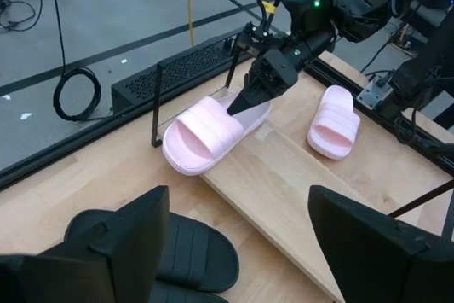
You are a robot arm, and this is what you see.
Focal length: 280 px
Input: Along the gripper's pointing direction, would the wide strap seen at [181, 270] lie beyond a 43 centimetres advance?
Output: Nope.
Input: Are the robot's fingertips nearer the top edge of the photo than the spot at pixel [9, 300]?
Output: Yep.
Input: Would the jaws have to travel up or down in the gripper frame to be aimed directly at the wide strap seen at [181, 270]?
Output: Down.
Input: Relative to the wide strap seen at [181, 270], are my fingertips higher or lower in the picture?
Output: Higher.
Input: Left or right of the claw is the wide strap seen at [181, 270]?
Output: Left.
